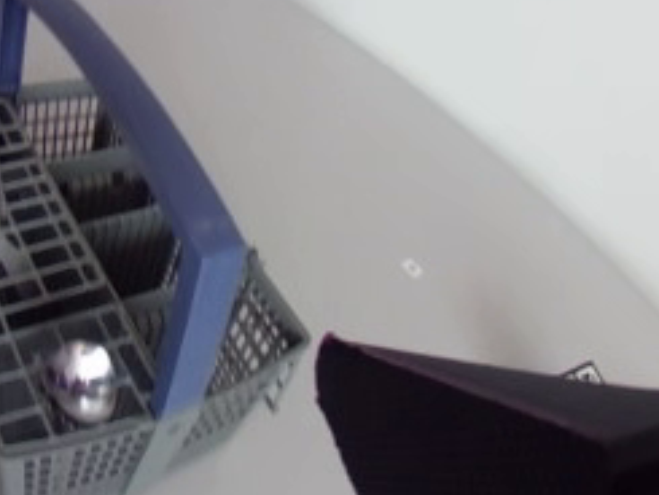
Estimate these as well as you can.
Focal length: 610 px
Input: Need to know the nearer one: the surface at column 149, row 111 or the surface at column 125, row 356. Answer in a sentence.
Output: Looking at the surface at column 149, row 111 and the surface at column 125, row 356, what sits nearer the lens is the surface at column 149, row 111.
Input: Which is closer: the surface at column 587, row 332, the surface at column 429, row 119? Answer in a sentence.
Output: Looking at the surface at column 587, row 332 and the surface at column 429, row 119, the camera sits closer to the surface at column 587, row 332.
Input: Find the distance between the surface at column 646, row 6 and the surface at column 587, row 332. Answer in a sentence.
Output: The distance of the surface at column 646, row 6 from the surface at column 587, row 332 is about 13.3 inches.
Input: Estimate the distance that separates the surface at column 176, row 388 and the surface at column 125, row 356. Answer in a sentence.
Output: A string stretched from the surface at column 176, row 388 to the surface at column 125, row 356 would measure 1.5 inches.
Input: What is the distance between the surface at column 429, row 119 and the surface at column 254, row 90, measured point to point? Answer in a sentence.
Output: Taking depth into account, the surface at column 429, row 119 and the surface at column 254, row 90 are 8.9 inches apart.
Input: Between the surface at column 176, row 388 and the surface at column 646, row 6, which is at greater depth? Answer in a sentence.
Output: Of the surface at column 176, row 388 and the surface at column 646, row 6, the more distant from the viewpoint is the surface at column 646, row 6.
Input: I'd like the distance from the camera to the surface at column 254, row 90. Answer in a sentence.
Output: The z-distance from the camera to the surface at column 254, row 90 is 25.0 inches.
